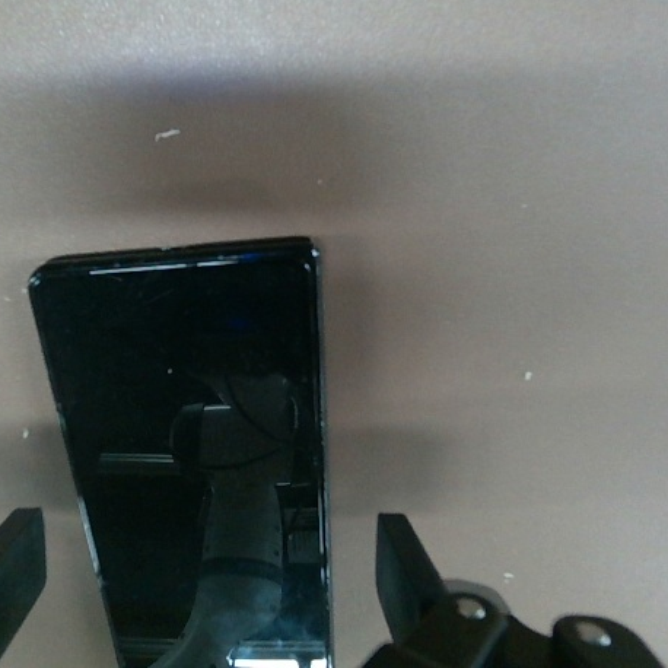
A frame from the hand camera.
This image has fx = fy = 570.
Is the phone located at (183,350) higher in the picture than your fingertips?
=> yes
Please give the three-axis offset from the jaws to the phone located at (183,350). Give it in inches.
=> left by 0.3 / up by 2.1 / back by 0.6
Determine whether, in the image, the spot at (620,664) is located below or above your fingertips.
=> below
